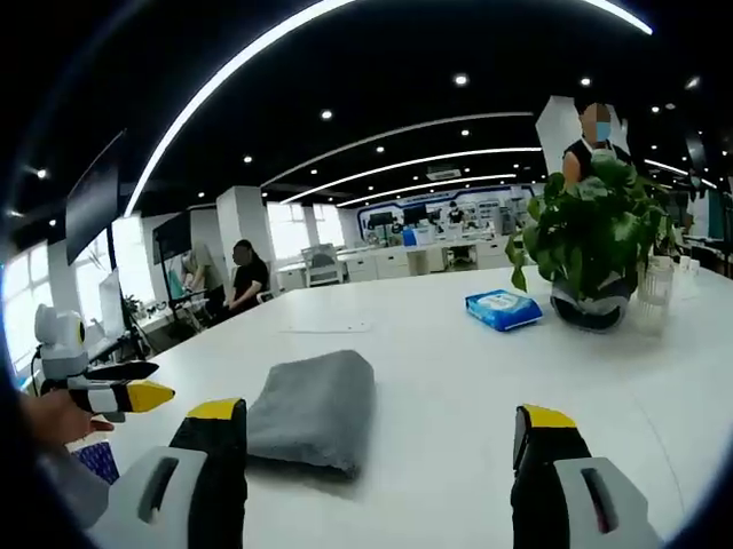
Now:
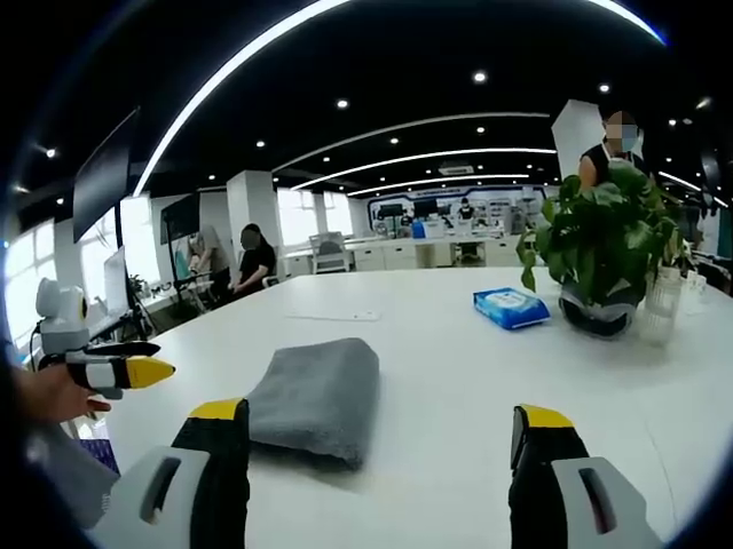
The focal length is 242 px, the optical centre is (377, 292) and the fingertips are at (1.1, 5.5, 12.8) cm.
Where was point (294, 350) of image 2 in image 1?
[290, 365]
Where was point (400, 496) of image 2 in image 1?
[399, 503]
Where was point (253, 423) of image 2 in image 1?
[251, 438]
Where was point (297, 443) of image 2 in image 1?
[294, 455]
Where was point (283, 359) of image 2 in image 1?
[279, 375]
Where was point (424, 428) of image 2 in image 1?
[421, 435]
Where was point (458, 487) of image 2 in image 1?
[458, 492]
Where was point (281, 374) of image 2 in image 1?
[277, 390]
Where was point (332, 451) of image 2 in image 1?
[330, 462]
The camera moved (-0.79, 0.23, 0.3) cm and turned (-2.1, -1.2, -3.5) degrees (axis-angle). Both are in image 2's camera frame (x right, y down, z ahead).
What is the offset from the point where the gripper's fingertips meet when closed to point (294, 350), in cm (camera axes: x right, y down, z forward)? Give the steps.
Same point in image 1: (290, 365)
Lens distortion: small
With the camera's turn undone = (290, 365) rotated by (2.1, 1.2, 3.5) degrees = (293, 350)
Parallax in x = 293 - 294 = -1 px, too small to triangulate
Depth by eye ≈ 33.7 cm
Right of the camera ≈ -12.3 cm
Down from the camera ≈ 8.6 cm
From the fingertips = (right, down, depth) - fingertips = (-12.3, 8.6, 33.7) - (1.1, 5.5, 12.8) = (-13.4, 3.1, 20.9) cm
If I closed now, would that point be between the fingertips? no
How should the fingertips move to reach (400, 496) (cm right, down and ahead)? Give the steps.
Same point in image 1: (399, 503)
Lens distortion: too large to triangulate
Depth by eye ≈ 14.3 cm
Right of the camera ≈ 1.8 cm
Down from the camera ≈ 16.5 cm
From the fingertips = (right, down, depth) - fingertips = (1.8, 16.5, 14.3) - (1.1, 5.5, 12.8) = (0.7, 11.0, 1.5) cm
If I closed now, would that point be between the fingertips? no
